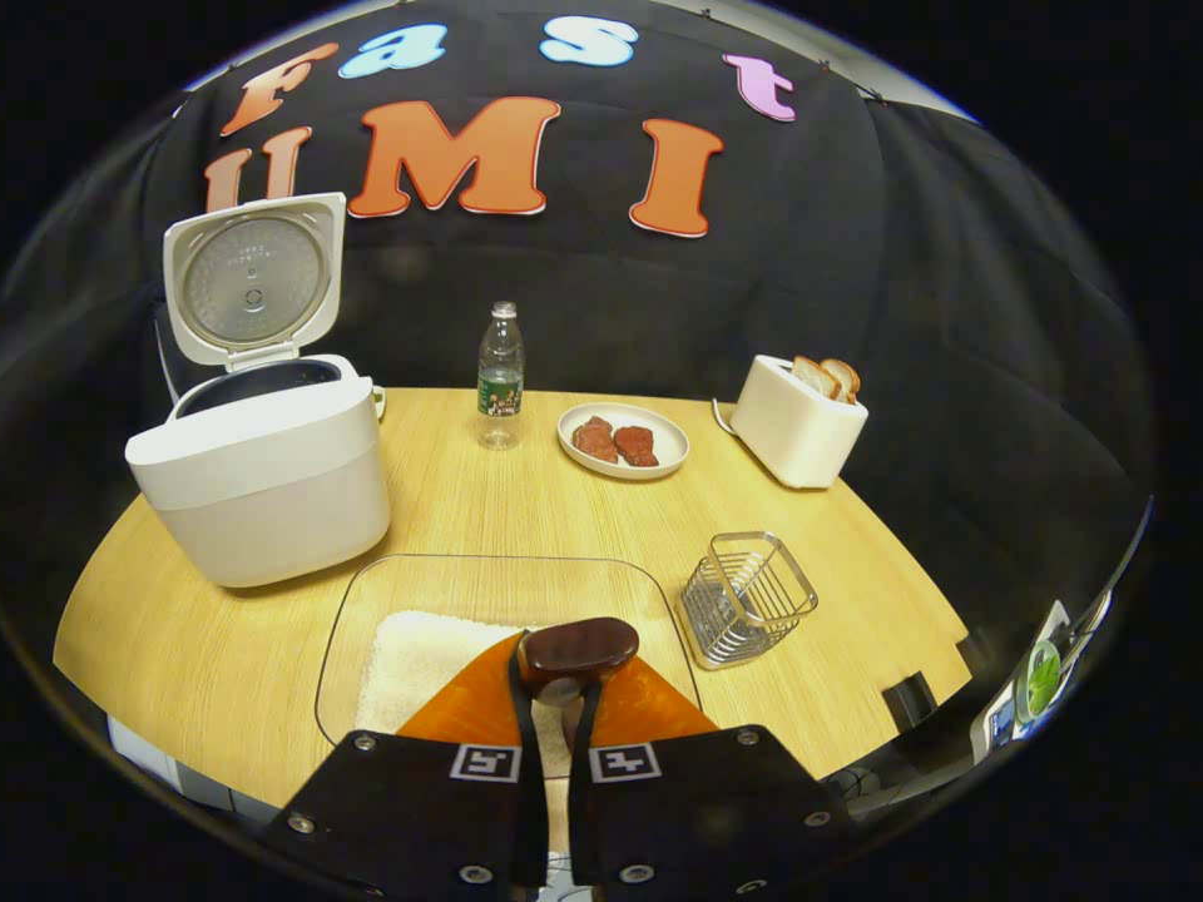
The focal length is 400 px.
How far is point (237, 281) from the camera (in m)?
0.32
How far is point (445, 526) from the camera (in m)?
0.40
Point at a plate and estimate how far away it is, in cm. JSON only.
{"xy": [623, 415], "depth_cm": 65.1}
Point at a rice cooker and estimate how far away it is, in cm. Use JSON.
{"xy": [261, 477], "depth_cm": 23.0}
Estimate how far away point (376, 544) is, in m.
0.37
